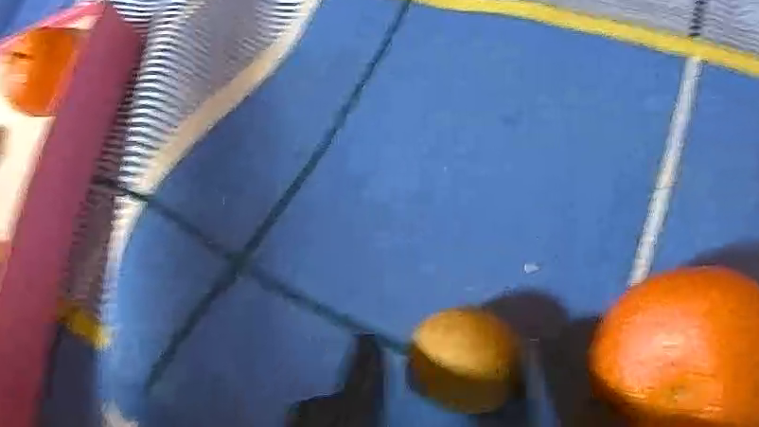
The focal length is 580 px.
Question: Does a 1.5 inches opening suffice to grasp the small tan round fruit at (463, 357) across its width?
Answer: Yes

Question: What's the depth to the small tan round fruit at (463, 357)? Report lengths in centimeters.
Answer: 11.3

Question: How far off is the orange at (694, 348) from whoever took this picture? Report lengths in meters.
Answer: 0.092

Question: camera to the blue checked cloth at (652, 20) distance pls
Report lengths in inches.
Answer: 6.6

